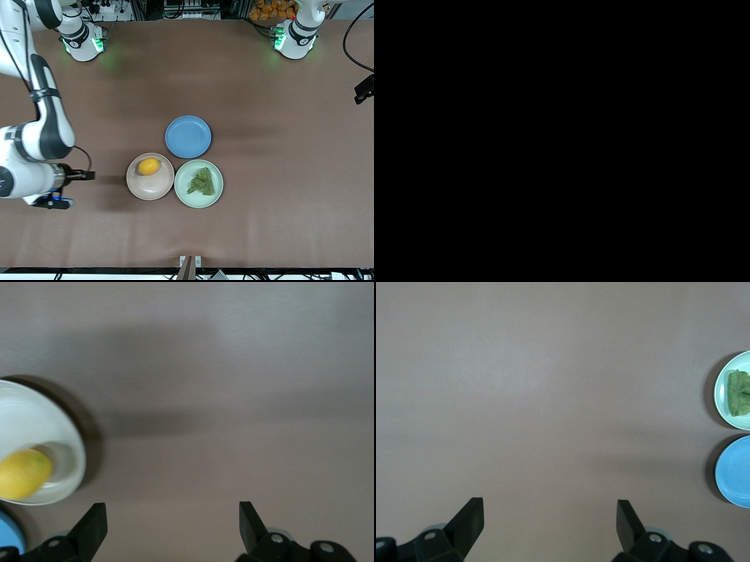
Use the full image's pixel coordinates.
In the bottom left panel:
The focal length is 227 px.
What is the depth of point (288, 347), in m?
0.273
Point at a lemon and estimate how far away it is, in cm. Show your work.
Pixel: (23, 473)
Edges: (26, 449), (26, 497)
Size in the image = 497 - 449 = 48 px
True size ~ 6.3 cm
Distance from the camera = focal length * true size / size in the image = 227 * 6.3 / 48 = 29.8 cm
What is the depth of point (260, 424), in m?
0.312
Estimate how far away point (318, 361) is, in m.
0.277
